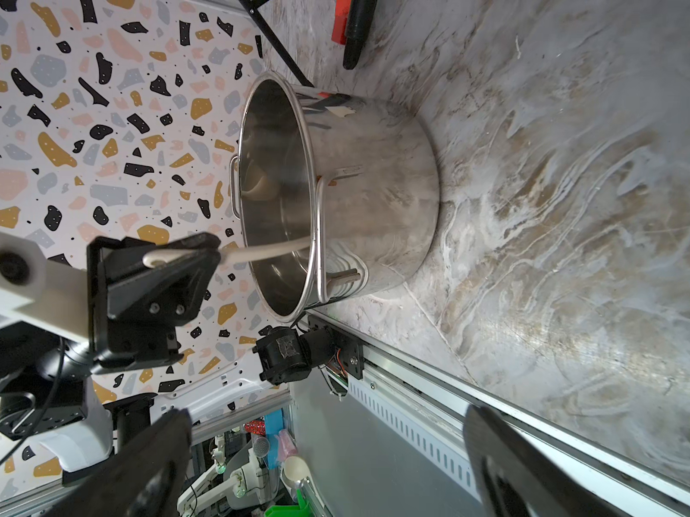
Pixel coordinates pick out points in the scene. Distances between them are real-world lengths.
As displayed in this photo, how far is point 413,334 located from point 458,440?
0.406ft

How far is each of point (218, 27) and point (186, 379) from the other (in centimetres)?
84.6

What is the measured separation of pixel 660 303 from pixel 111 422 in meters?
0.65

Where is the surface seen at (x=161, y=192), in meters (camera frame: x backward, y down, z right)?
(-0.680, -0.149, -0.448)

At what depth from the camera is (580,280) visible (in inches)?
9.39

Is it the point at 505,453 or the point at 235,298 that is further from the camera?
the point at 235,298

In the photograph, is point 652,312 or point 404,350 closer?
point 652,312

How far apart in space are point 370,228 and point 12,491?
2.972ft

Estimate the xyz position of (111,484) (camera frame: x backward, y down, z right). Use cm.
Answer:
(-6.2, 4.7, -5.2)

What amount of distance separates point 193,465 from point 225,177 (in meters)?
1.15

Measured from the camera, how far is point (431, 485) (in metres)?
0.41

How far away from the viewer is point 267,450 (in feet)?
3.07

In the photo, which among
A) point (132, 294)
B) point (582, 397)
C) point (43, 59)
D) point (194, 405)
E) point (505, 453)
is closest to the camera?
point (505, 453)

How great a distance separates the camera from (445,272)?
34.5 centimetres

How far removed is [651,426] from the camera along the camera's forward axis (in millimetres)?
216

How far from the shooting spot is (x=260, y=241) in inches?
17.93

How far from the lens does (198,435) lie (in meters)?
0.74

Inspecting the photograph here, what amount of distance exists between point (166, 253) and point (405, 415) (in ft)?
1.26

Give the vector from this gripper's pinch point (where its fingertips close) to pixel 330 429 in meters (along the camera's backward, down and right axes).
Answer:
(-0.563, 0.311, -0.029)

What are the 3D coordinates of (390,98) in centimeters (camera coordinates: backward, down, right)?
(-38.3, -19.6, 5.8)

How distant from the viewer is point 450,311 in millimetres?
346

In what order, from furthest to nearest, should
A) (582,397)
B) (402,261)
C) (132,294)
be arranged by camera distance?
(402,261), (582,397), (132,294)

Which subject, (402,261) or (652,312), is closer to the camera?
(652,312)

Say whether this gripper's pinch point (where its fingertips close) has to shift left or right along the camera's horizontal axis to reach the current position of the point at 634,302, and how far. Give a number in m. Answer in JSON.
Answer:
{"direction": "right", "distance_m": 0.207}

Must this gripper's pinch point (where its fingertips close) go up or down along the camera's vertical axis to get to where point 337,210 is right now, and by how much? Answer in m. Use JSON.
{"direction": "up", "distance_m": 0.090}

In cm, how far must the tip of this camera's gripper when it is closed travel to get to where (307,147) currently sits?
19.8

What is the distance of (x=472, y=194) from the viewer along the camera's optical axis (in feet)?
1.00
